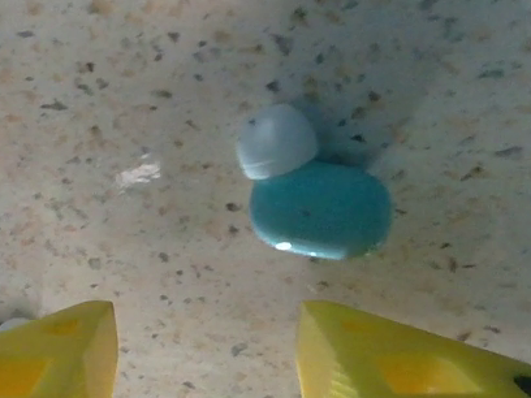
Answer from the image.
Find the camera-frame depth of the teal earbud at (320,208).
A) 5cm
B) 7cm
B
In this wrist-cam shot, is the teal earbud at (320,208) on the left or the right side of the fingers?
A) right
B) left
A
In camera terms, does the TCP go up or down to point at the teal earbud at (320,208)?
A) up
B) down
A
